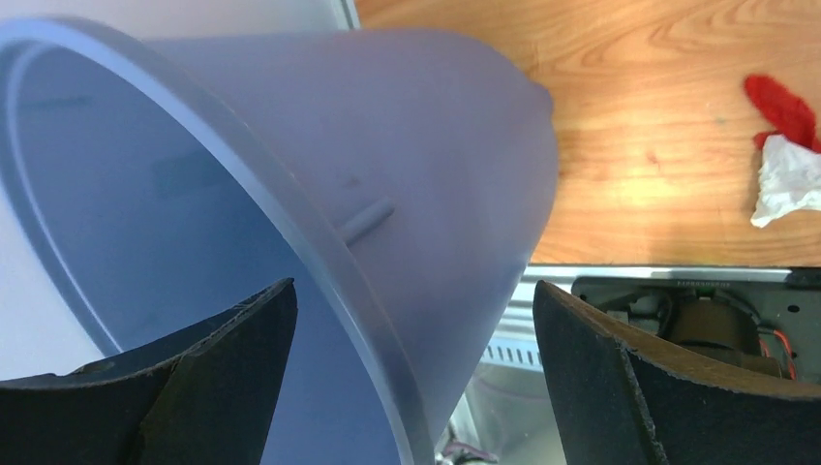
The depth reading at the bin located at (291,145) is 4 inches.
